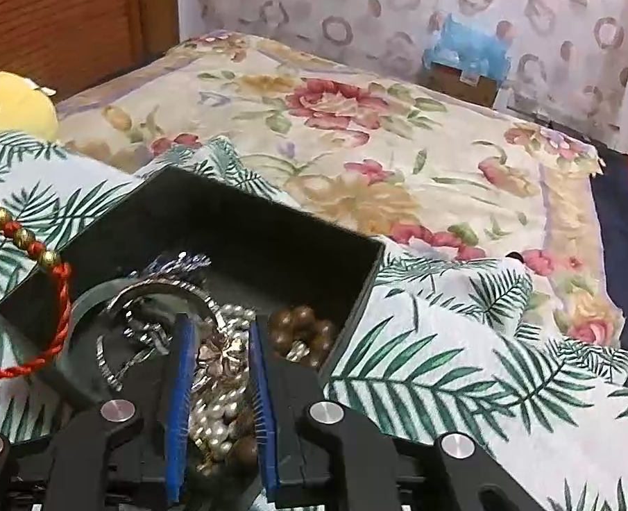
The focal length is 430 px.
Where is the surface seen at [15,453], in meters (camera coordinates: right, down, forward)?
(-0.053, 0.039, 0.060)

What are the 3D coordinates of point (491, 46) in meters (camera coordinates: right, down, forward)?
(0.815, -0.859, 1.583)

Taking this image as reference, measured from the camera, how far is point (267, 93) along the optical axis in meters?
1.067

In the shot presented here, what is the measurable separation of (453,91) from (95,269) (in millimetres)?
1684

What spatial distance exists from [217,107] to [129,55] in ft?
1.444

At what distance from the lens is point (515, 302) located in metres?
0.508

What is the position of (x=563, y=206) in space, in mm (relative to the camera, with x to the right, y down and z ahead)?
(582, -97, 860)

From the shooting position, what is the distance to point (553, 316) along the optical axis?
23.99 inches

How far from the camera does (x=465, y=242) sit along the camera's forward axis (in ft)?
2.349

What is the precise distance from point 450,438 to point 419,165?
2.887 feet

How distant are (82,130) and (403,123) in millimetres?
750

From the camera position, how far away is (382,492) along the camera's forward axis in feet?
0.209

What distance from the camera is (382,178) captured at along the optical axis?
0.832 meters

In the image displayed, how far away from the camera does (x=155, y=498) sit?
0.065 m

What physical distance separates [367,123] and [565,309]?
62.9 centimetres

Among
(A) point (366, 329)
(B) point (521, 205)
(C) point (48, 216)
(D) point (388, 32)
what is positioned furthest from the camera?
(D) point (388, 32)

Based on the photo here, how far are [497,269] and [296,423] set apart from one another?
53.1 cm

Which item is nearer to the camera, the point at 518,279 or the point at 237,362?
the point at 237,362

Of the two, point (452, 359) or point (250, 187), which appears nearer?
point (452, 359)

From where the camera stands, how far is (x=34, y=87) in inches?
22.35

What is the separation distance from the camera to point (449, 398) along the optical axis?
202 millimetres

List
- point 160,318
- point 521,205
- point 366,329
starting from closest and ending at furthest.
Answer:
point 160,318 → point 366,329 → point 521,205
